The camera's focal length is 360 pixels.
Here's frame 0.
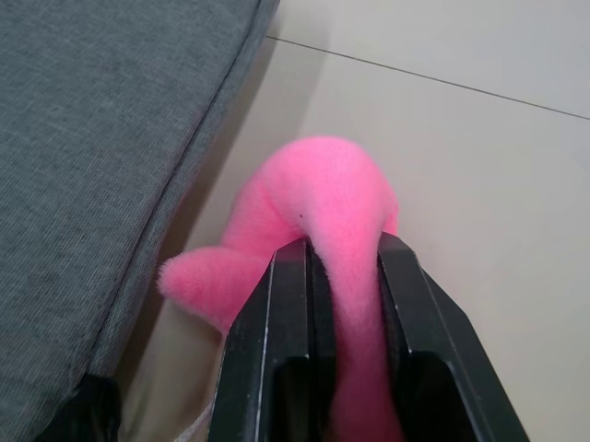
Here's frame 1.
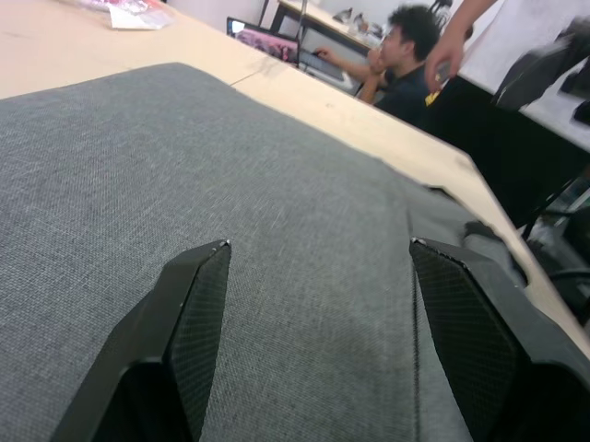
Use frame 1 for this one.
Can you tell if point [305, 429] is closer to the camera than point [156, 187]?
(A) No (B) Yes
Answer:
B
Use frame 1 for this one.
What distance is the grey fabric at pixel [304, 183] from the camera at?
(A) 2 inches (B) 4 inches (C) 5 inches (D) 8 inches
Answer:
D
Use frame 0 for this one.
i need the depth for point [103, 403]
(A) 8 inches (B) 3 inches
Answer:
B
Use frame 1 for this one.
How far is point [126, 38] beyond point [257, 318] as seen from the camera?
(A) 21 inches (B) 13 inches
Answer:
B
